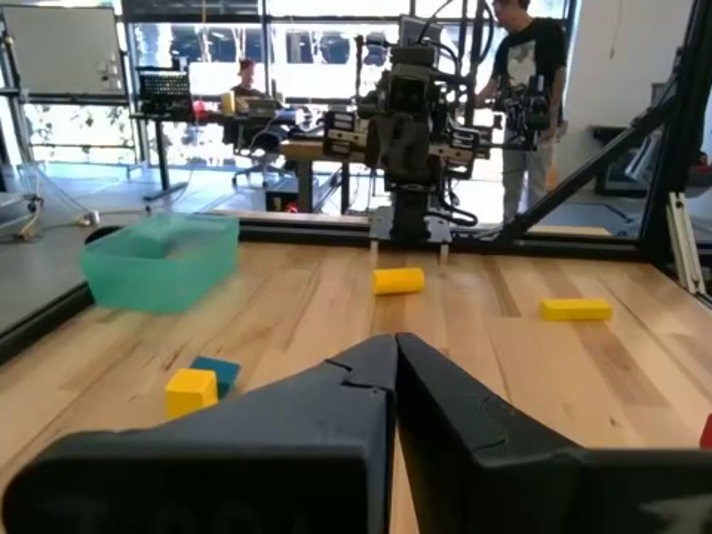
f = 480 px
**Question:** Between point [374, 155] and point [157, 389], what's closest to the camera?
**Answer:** point [157, 389]

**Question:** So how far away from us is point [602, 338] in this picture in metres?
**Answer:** 0.502 metres

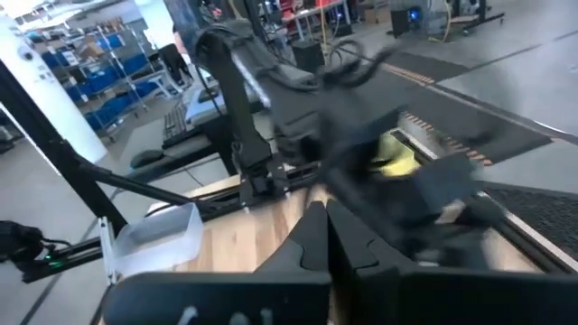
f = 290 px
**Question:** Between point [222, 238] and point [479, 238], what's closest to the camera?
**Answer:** point [479, 238]

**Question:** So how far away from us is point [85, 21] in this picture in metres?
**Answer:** 3.875 metres

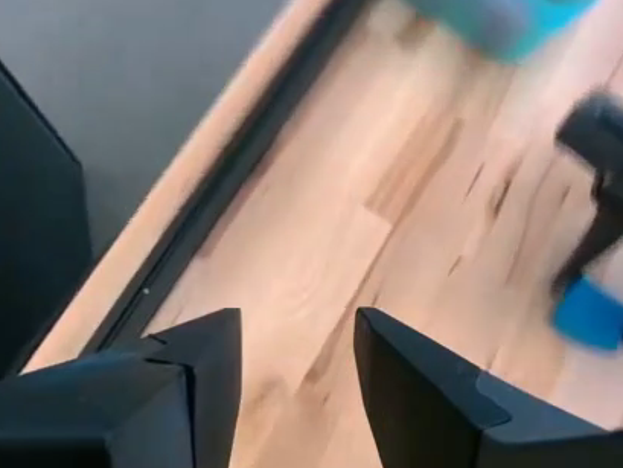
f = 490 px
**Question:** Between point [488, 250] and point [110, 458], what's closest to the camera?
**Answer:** point [110, 458]

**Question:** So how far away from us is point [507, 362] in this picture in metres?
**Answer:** 0.311 metres

